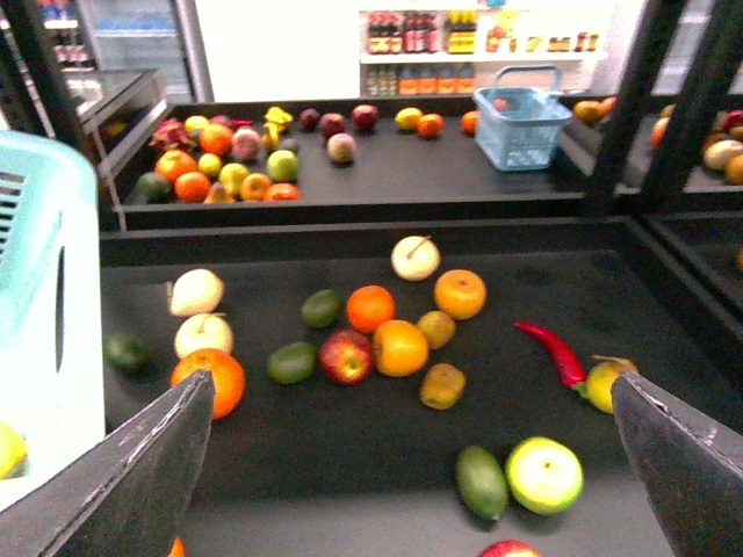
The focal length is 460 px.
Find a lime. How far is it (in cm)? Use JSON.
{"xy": [293, 362], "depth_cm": 69.7}
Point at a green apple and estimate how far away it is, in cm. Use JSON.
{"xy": [542, 469], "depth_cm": 53.9}
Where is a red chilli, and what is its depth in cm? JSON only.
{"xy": [565, 360], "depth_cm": 73.5}
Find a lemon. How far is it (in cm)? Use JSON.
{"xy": [406, 118], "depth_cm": 179.1}
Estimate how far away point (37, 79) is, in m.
0.769
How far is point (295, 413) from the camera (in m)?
0.670
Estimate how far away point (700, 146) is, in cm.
92.7
